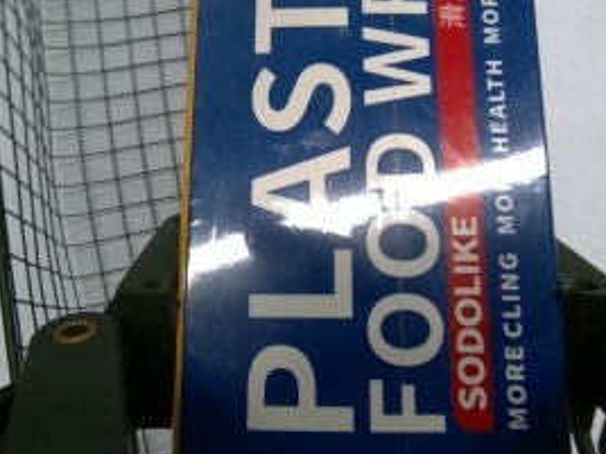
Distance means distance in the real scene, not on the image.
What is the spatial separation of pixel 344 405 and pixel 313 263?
22 millimetres

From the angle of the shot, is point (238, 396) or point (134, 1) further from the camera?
point (134, 1)

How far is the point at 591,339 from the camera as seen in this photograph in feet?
0.255

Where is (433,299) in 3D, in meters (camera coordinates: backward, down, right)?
(-0.075, 0.011, 0.020)

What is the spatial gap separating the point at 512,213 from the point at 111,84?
212 millimetres

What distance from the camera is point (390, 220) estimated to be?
0.256 ft

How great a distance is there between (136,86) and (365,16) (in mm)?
179

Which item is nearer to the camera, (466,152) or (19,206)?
(466,152)

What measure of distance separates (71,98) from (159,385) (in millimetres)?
198

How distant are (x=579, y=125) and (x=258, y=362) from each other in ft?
0.781

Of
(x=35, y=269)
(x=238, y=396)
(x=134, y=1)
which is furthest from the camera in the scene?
(x=134, y=1)

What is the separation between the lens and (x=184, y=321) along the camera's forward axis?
0.247ft

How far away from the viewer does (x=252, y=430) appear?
0.072 metres

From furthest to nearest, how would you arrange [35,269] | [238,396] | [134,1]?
[134,1] > [35,269] > [238,396]

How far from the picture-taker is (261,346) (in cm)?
7.5

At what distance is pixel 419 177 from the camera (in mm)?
79

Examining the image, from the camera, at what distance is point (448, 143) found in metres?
0.080

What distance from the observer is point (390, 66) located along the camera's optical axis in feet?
0.274

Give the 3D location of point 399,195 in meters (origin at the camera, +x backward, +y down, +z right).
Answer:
(-0.079, -0.005, 0.015)

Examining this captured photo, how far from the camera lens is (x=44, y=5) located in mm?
242

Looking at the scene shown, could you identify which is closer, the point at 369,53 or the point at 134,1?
the point at 369,53

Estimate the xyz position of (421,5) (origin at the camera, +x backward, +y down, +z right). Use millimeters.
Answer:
(-85, -38, 20)

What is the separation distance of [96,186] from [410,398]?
0.194m
